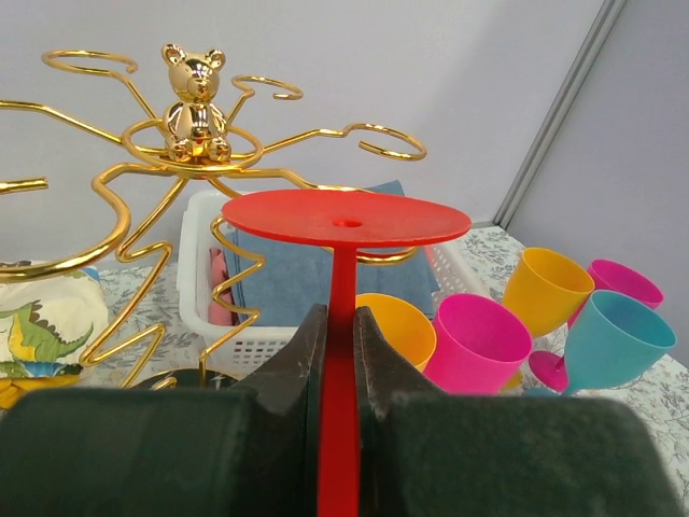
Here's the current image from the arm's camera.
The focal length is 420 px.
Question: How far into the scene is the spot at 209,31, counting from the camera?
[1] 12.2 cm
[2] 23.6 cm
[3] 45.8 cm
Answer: [3] 45.8 cm

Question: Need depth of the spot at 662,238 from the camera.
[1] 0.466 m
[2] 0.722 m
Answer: [2] 0.722 m

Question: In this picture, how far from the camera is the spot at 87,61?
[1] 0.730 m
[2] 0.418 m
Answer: [2] 0.418 m

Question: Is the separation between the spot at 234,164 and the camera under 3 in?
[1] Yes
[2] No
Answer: [2] No

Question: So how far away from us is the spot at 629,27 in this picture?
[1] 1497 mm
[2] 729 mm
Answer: [2] 729 mm

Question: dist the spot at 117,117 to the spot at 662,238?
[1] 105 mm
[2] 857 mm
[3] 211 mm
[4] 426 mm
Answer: [2] 857 mm

